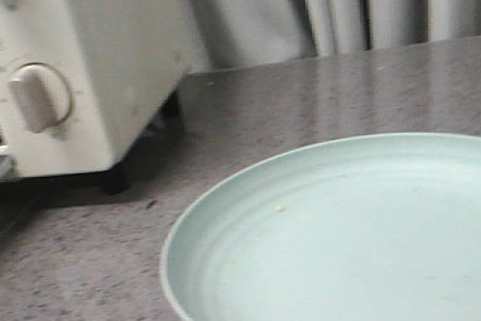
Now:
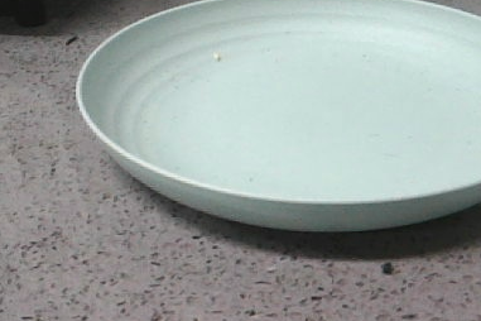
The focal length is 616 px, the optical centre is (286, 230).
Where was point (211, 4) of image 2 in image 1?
[269, 162]
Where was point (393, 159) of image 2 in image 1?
[451, 303]
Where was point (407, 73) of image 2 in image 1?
[457, 206]
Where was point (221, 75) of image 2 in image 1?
[284, 227]
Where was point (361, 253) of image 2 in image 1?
out of view
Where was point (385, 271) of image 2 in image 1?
out of view
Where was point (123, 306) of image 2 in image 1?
out of view
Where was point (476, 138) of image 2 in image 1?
out of view
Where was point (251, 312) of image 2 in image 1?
out of view
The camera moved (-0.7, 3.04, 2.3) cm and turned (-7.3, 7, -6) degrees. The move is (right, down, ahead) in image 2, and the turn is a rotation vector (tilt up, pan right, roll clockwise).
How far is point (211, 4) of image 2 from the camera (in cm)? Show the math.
Same point in image 1: (269, 162)
Lens distortion: small
With the camera's turn undone = (269, 162) rotated by (7.3, -7, 6) degrees = (204, 74)
Disparity in y = 74 − 4 = 70 px
Pixels from centre = 74 − 230 = -156 px
Depth = (focal length × move down − pixels from centre × move ahead) ÷ disparity = (616 × 3.04 − (-156) × 2.3) ÷ 70 = (1872.64 − (-358.8)) ÷ 70 = 2231.44 ÷ 70 = 31.9 cm
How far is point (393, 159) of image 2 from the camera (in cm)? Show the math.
Same point in image 1: (451, 303)
Lens distortion: small
With the camera's turn undone = (451, 303) rotated by (7.3, -7, 6) degrees = (367, 236)
Disparity in y = 236 − 159 = 77 px
Pixels from centre = 236 − 230 = 6 px
Depth = (focal length × move down − pixels from centre × move ahead) ÷ disparity = (616 × 3.04 − 6 × 2.3) ÷ 77 = (1872.64 − 13.8) ÷ 77 = 1858.84 ÷ 77 = 24.1 cm
